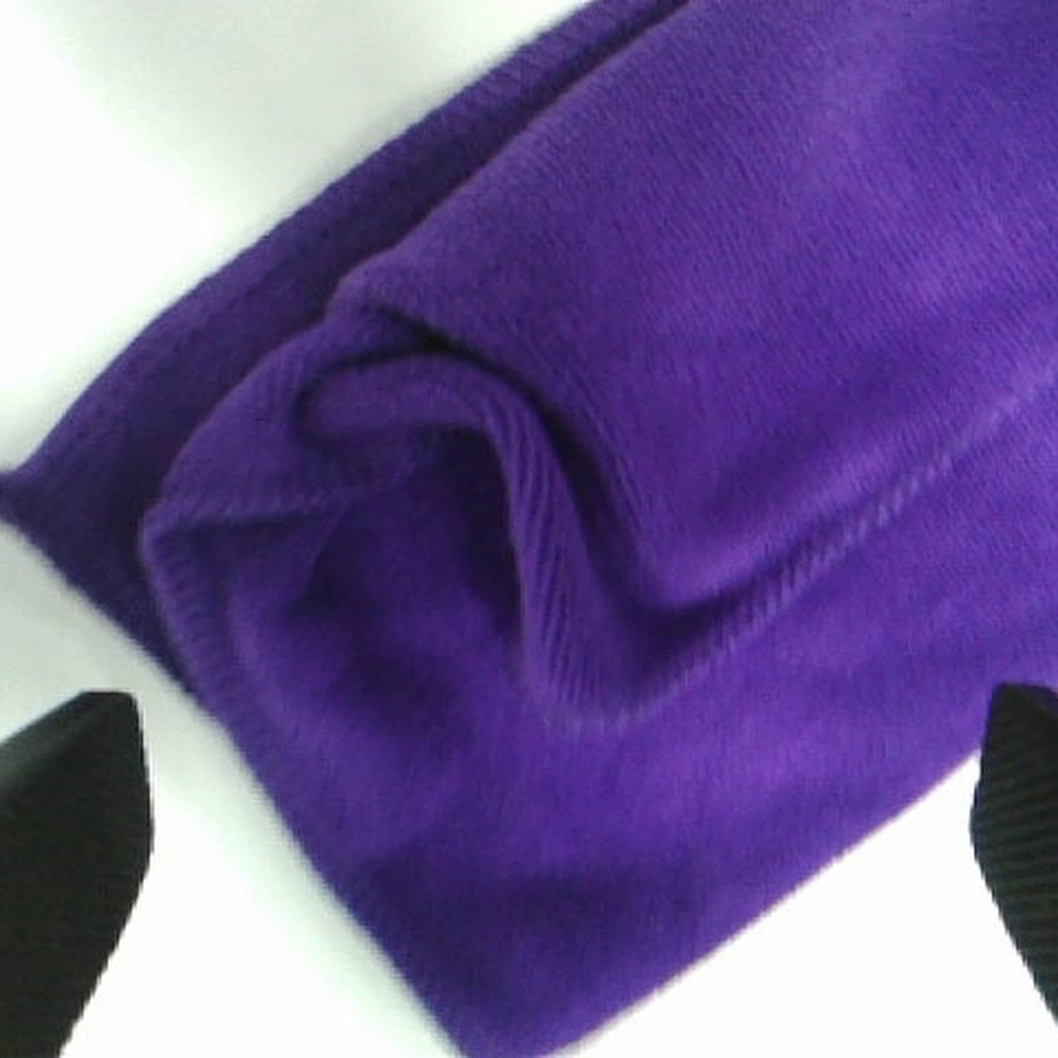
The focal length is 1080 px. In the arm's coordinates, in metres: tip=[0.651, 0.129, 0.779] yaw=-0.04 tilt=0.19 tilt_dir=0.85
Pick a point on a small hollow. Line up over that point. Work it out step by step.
Small hollow: pixel (450, 474)
Where the gripper would land: (520, 615)
Gap right in the image ≈ -0.011 m
Gap up in the image ≈ 0.020 m
Image right, in the arm's axes = (cos(yaw), sin(yaw)) = (cos(-0.04), sin(-0.04)) = (0.999, -0.040)
Image up, in the arm's axes = (-sin(yaw), cos(yaw)) = (0.040, 0.999)
Move = gap right × image right + gap up × image up = -0.011 × (0.999, -0.040) + 0.020 × (0.040, 0.999) = (-0.010, 0.020) m
Goal = tip + move = (0.651, 0.129) + (-0.010, 0.020) = (0.641, 0.149) m
Distance to move = √((-0.010)² + 0.020²) = 0.022 m
Lined up to begin with (within 0.02 m)? 0.022 ≥ 0.02, so no
